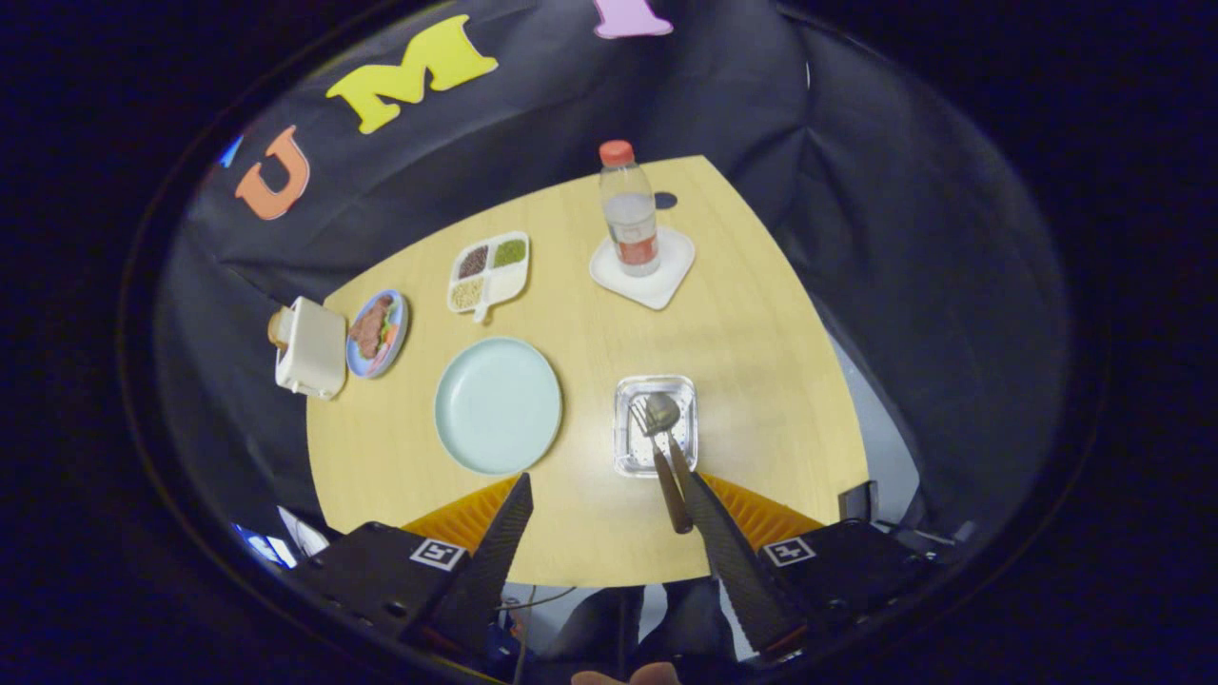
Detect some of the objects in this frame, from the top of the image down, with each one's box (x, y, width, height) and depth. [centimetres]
- plastic bottle: [599, 140, 61, 137], 27.2 cm
- white divided dish: [589, 225, 106, 85], 40.7 cm
- white divided dish: [446, 231, 85, 92], 46.3 cm
- blue oval plate: [345, 289, 64, 90], 46.9 cm
- light blue plate: [435, 337, 126, 139], 38.4 cm

